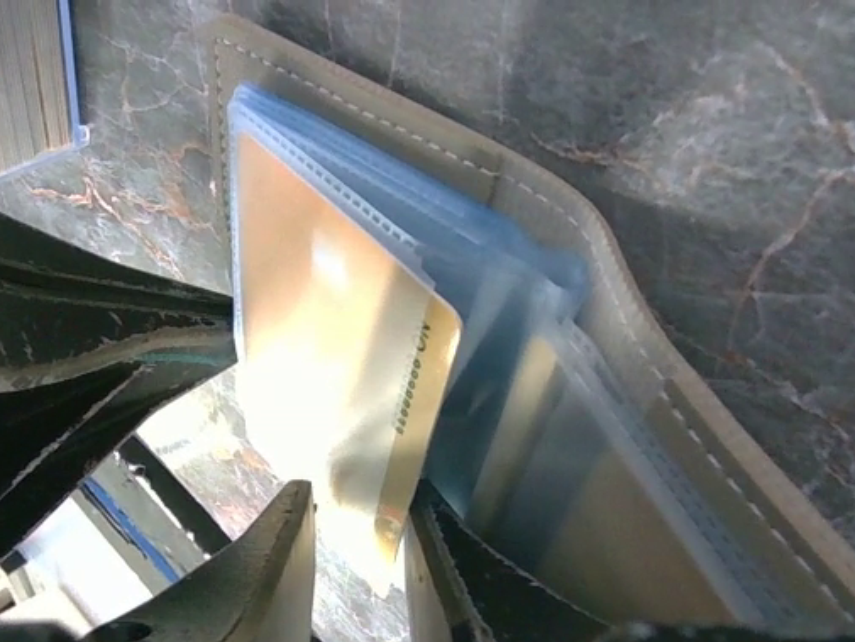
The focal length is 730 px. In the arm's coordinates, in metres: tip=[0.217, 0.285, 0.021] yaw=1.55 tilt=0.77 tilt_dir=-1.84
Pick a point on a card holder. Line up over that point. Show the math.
Card holder: at (825, 580)
Spot straight below the gripper: (359, 493)
Gap right in the image ≈ 0.075 m
Gap up in the image ≈ 0.038 m, ignoring height (the point only appears below the landing spot because of the viewpoint)
Image right, in the arm's axes = (cos(yaw), sin(yaw)) = (cos(1.55), sin(1.55)) = (0.021, 1.000)
Image up, in the arm's axes = (-sin(yaw), cos(yaw)) = (-1.000, 0.021)
Move = gap right × image right + gap up × image up = 0.075 × (0.021, 1.000) + 0.038 × (-1.000, 0.021) = (-0.036, 0.076) m
Target = tip + move = (0.217, 0.285) + (-0.036, 0.076) = (0.181, 0.361) m
Distance to move = √((-0.036)² + 0.076²) = 0.084 m
Lined up before moving (within 0.02 m)? 0.084 ≥ 0.02, so no
